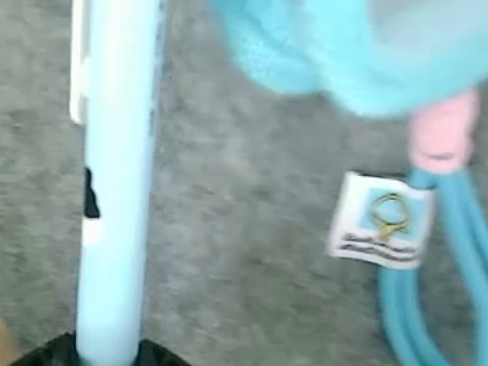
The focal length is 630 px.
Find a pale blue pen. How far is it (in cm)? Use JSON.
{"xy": [117, 131], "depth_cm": 10.7}
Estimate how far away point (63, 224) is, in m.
0.202
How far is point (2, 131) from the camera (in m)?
0.190
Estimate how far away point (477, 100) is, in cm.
18.9
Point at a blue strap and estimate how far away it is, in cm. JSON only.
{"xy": [474, 300], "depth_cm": 21.3}
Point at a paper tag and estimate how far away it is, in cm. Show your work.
Location: (380, 220)
Endpoints: (335, 211), (428, 231)
Apparent span = sqrt((428 - 335)^2 + (231 - 211)^2) = 95 px
Actual span ≈ 3.2 cm
Distance = focal length * actual span / apparent span = 630 * 3.2 / 95 = 21.2 cm
